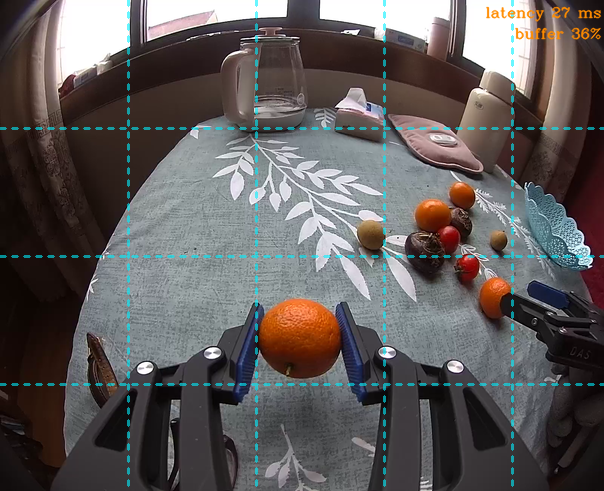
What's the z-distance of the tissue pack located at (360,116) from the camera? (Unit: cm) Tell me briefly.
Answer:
Looks like 36.4 centimetres.
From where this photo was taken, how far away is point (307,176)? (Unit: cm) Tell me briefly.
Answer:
28.1 centimetres or so.
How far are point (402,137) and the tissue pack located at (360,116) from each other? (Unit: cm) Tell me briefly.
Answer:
Somewhere around 10.2 centimetres.
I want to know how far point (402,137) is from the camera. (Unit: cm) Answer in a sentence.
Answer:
I'd say 39.6 centimetres.
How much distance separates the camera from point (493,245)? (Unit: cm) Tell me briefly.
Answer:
Estimated at 22.1 centimetres.
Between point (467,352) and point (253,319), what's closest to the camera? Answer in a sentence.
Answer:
The nearer one is point (253,319).
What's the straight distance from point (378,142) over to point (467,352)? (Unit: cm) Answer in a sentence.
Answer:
I'd say 37.8 centimetres.
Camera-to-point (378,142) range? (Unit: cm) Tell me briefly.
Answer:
Estimated at 38.6 centimetres.
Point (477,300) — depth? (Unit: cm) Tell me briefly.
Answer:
About 17.7 centimetres.
